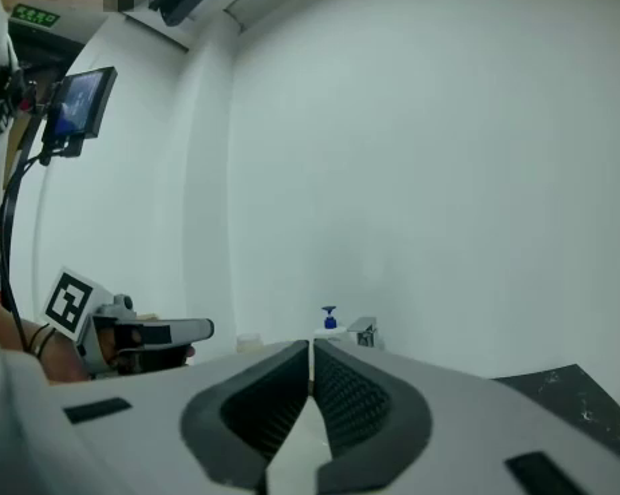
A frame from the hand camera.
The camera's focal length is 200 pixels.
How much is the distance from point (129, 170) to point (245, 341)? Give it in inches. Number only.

35.2

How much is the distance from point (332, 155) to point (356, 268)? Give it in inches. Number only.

13.5

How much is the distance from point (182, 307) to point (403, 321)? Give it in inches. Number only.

27.4

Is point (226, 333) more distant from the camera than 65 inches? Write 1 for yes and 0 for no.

0

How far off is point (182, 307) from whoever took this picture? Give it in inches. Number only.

24.6

